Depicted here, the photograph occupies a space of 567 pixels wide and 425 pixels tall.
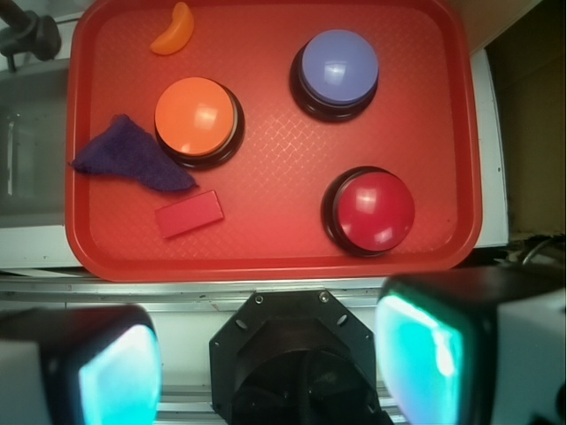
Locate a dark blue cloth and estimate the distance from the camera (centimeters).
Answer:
[128,157], 28.1 centimeters

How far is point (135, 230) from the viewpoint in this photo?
0.288 m

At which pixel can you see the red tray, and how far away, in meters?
(265, 256), 0.290 meters

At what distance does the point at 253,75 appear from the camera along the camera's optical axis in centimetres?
29.5

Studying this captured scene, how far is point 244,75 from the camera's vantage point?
0.967 feet

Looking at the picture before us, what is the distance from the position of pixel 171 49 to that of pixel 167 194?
14.9 cm

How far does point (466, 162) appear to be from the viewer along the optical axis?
0.939 ft

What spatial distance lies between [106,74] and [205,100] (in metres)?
0.126

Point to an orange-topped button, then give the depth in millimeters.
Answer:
[197,119], 257 millimeters

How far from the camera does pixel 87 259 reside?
10.87 inches

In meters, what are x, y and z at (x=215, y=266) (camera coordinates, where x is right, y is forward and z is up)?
(-0.051, 0.278, -0.048)

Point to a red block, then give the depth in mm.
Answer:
[190, 213], 283 mm

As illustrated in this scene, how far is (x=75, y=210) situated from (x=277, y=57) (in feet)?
0.835

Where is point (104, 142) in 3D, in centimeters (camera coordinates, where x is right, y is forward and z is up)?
(-16.0, 27.8, 7.3)

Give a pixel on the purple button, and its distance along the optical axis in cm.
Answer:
(337, 69), 26.4 cm

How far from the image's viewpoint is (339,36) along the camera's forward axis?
26.4 cm

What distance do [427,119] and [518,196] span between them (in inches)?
5.13

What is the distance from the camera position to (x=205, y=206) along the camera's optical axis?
28.3cm

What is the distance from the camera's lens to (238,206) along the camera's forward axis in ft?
0.950

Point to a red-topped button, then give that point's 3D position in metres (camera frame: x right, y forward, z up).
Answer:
(371, 209), at (0.090, 0.256, 0.006)
